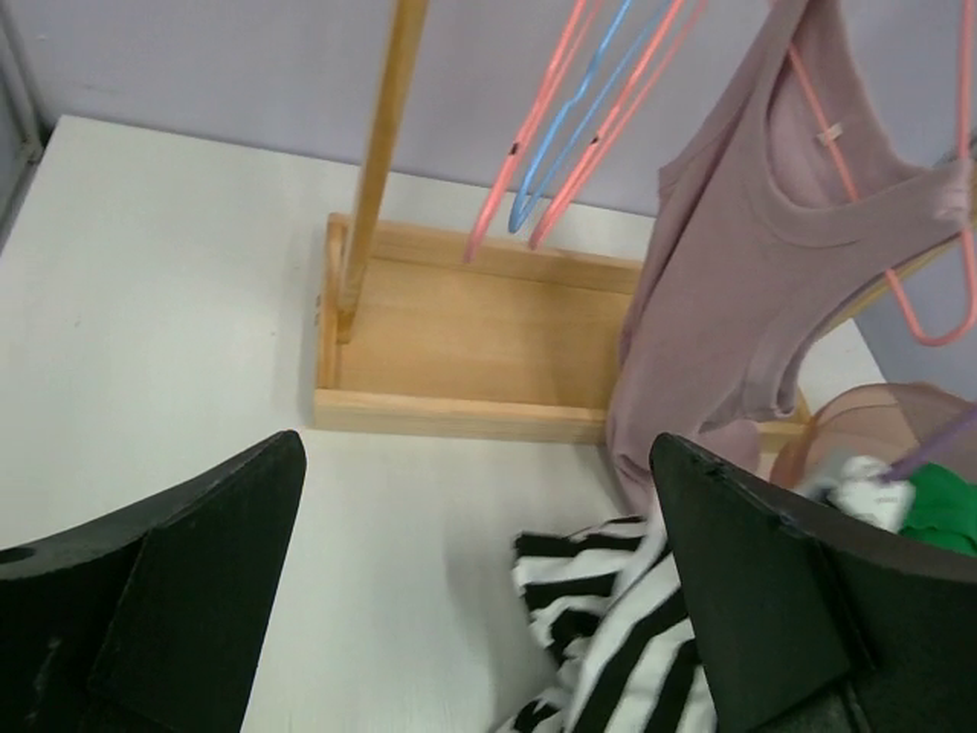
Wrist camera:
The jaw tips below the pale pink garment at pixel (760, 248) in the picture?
yes

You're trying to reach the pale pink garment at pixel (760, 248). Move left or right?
right

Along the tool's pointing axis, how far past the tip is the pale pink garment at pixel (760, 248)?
~270 millimeters

